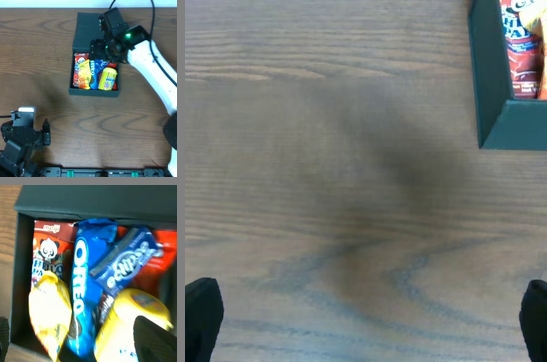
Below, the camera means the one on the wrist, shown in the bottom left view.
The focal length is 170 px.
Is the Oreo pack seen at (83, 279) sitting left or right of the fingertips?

right

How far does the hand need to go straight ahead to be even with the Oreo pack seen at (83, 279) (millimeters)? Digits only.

96

